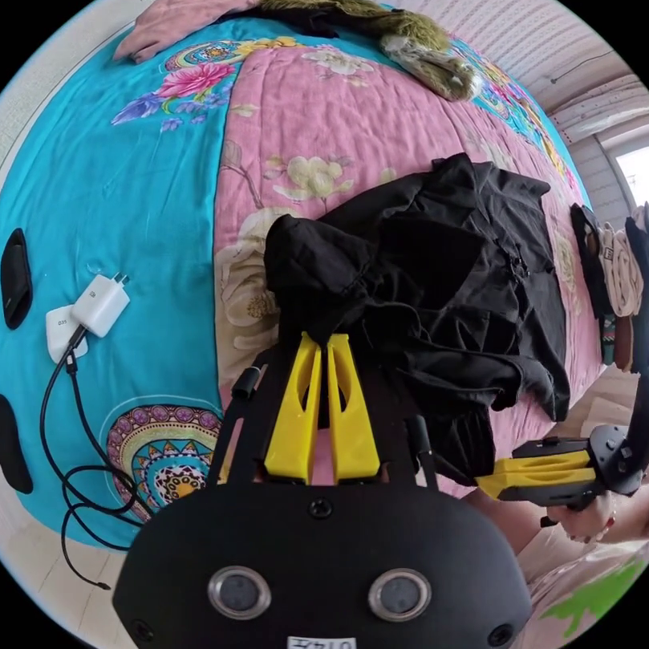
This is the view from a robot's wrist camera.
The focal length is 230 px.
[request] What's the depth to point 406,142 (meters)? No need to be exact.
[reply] about 0.22 m
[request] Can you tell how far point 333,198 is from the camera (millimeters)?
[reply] about 200 mm
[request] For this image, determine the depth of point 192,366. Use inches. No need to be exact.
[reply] about 6 in
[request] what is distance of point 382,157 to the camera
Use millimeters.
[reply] about 212 mm
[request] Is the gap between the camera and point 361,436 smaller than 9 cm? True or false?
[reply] true
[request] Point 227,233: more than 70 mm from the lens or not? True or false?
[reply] true
